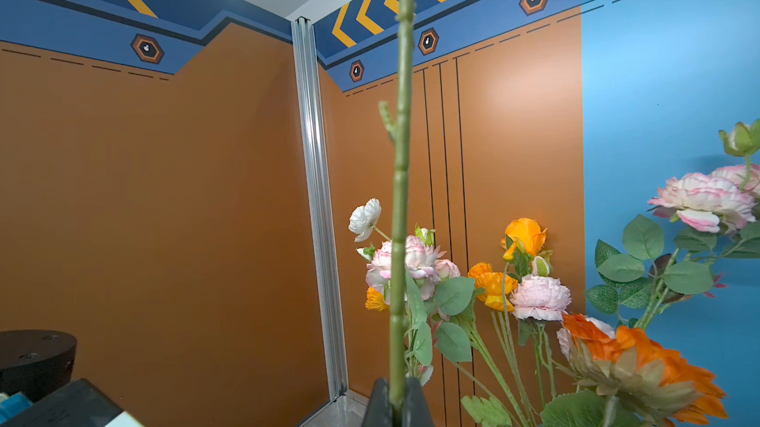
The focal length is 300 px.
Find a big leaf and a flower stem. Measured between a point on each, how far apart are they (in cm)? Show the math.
Big leaf: pixel (642, 233), depth ≈ 31.5 cm
Flower stem: pixel (612, 398), depth ≈ 21.0 cm
Difference across the image ≈ 14.8 cm
Depth difference = 31.5 − 21.0 = 10.5 cm
Distance = √(difference across the image² + depth difference²) = √(14.8² + 10.5²) = 18.1 cm
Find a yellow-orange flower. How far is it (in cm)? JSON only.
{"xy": [525, 233], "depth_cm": 48.4}
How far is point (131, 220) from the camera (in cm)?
53.0
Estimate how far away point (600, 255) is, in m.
0.353
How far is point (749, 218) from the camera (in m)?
0.275
